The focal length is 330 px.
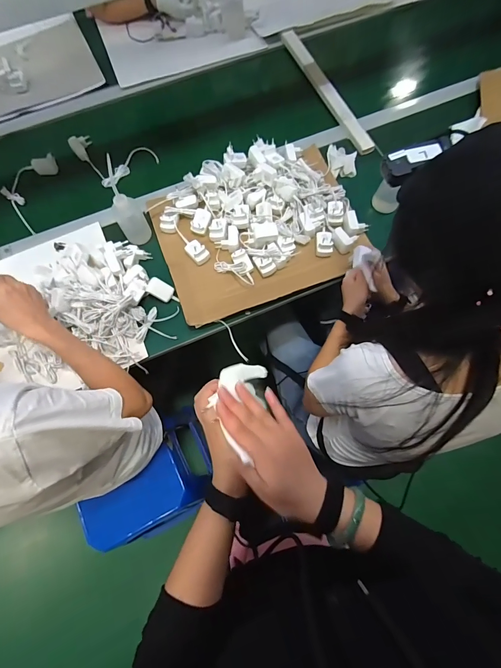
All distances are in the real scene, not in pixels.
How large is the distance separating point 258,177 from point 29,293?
58.9 cm

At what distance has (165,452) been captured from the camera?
3.033 ft

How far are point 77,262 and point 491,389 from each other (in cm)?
84.4

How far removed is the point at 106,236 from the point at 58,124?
0.40 meters

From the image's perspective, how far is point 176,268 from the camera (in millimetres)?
817

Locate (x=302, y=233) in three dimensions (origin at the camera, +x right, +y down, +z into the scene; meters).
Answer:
(0.130, -0.250, 0.824)

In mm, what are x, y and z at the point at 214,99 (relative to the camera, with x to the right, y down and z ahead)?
(-136, -884, 1242)

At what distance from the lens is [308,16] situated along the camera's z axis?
3.651 feet

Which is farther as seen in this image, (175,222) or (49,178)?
(49,178)

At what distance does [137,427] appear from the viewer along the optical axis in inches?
20.92

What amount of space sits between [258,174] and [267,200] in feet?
0.22

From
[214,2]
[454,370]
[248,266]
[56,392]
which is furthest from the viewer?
[214,2]

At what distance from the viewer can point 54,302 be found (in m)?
0.73

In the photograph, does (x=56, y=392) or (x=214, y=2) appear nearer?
(x=56, y=392)

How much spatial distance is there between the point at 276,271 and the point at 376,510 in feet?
1.87

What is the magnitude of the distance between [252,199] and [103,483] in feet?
2.46

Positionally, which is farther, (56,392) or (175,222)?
(175,222)

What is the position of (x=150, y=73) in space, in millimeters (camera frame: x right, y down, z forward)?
(-324, -840, 1061)

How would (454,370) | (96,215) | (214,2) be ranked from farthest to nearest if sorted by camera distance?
(214,2) > (96,215) > (454,370)

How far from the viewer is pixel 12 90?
103.0 centimetres

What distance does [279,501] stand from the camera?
13.90 inches

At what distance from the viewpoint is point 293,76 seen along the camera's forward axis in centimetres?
111.2

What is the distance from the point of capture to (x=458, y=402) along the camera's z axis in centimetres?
44.6
